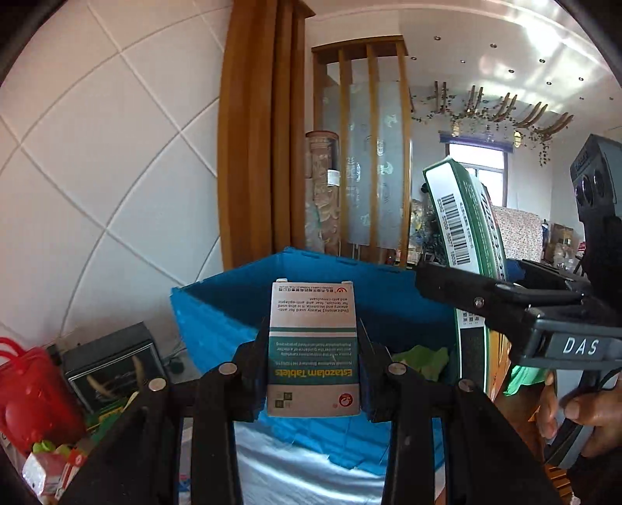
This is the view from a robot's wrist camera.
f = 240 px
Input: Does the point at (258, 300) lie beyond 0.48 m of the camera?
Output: Yes.
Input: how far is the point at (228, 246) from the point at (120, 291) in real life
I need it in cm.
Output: 42.8 cm.
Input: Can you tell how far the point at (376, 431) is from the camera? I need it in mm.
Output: 216 mm.
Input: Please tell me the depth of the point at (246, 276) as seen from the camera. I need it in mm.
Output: 622 mm.
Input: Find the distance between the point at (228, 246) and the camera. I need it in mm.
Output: 850 mm.
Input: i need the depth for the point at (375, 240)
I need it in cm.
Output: 153.7 cm.
